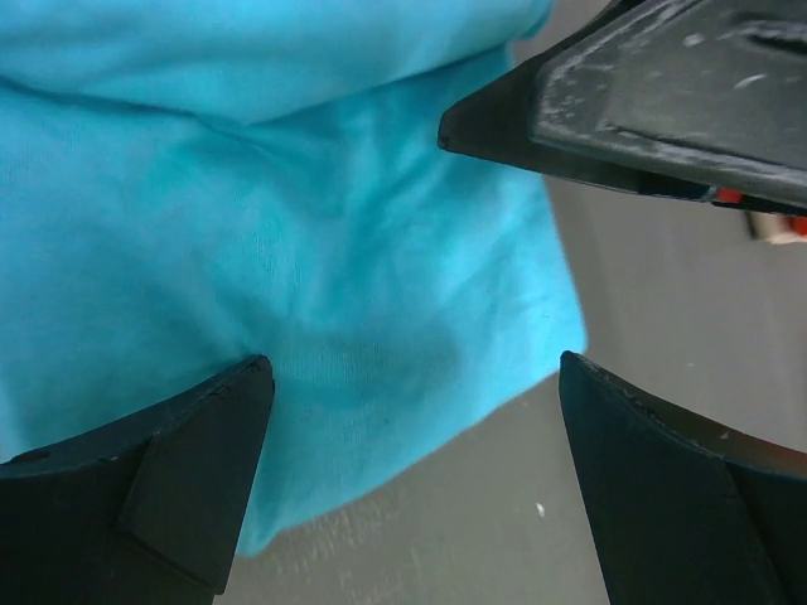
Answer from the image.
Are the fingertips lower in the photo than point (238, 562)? No.
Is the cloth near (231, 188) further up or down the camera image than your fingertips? The cloth near (231, 188) is further up in the camera image.
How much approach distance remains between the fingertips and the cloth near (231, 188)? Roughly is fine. 0.05 meters forward.
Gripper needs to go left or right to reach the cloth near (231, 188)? That's left.
